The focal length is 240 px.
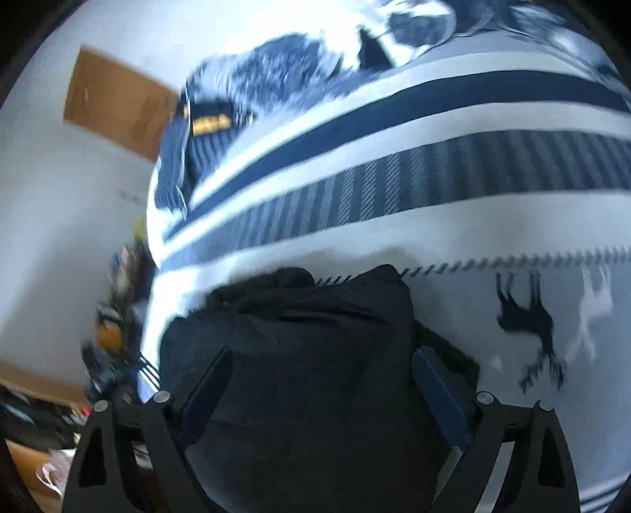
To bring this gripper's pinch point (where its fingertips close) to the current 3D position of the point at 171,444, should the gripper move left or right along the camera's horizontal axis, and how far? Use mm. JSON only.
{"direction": "left", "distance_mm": 43}

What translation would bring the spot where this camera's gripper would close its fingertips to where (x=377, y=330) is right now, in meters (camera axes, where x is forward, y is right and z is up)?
(0.070, 0.048, -0.009)

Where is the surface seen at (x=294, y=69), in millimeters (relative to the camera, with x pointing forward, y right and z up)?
(458, -66, 545)

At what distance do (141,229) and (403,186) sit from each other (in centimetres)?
189.9

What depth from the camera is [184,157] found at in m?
0.745

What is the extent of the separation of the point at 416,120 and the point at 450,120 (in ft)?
0.184

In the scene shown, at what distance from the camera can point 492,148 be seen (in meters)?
0.215

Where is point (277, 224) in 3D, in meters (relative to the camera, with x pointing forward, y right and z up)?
(0.423, -0.075, 0.095)

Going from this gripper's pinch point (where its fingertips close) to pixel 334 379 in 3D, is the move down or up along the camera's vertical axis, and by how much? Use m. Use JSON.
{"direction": "down", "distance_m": 0.047}

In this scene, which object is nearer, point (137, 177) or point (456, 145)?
point (456, 145)

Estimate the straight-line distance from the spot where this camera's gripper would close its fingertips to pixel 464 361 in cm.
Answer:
15.0

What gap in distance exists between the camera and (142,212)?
1.473 metres

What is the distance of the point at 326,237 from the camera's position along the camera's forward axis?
343 millimetres

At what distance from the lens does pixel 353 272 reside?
0.301 m

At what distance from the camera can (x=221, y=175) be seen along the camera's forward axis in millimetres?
686

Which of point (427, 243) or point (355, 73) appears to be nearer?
point (427, 243)

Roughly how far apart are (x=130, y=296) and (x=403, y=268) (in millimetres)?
1836

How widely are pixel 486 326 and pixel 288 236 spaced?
0.317m

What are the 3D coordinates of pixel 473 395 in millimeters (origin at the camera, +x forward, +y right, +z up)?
(68, 57, -44)

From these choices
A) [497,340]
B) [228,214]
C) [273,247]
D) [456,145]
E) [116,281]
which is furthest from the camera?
[116,281]

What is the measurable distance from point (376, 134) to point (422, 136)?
0.271 ft

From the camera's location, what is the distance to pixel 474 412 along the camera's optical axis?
6.1 cm

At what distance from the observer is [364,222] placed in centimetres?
31.0

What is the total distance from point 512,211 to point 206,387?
0.299 meters

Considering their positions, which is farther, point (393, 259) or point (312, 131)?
point (312, 131)

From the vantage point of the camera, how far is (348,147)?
1.210ft

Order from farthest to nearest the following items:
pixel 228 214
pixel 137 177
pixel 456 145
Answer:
1. pixel 137 177
2. pixel 228 214
3. pixel 456 145
